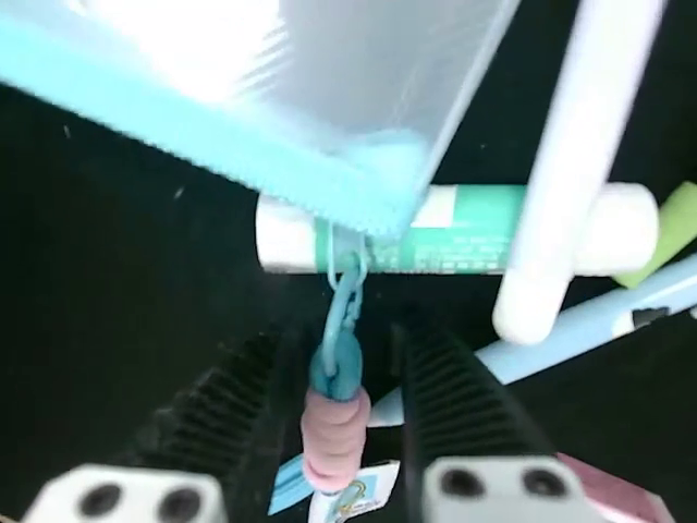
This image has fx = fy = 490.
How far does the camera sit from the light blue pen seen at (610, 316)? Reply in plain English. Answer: The camera depth at the light blue pen seen at (610, 316) is 11.5 cm.
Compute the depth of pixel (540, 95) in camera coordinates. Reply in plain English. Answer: From the lens, pixel (540, 95) is about 10.2 cm away.
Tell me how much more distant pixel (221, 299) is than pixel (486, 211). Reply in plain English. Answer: The distance from the camera to pixel (221, 299) exceeds that to pixel (486, 211) by 2.1 cm.
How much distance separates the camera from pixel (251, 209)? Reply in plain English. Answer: From the lens, pixel (251, 209) is about 11.6 cm away.
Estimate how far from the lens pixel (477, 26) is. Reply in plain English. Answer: From where the picture was taken, pixel (477, 26) is about 9.6 cm away.
